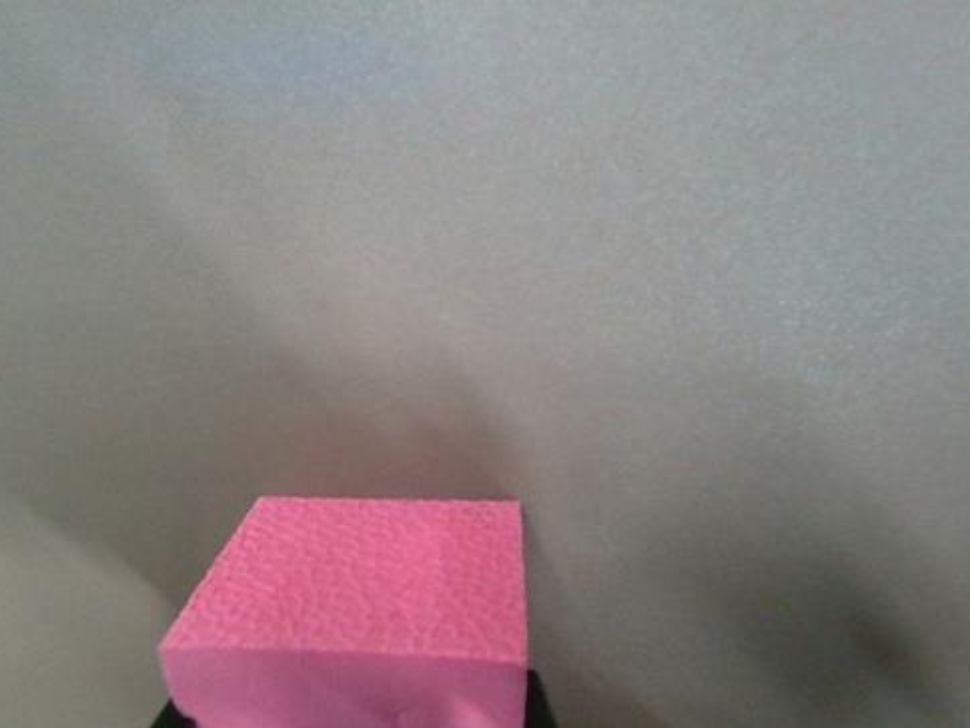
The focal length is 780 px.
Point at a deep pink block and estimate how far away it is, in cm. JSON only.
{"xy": [347, 650], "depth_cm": 12.4}
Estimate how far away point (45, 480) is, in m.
0.18
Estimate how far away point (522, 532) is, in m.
0.16
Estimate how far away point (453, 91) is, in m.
0.15
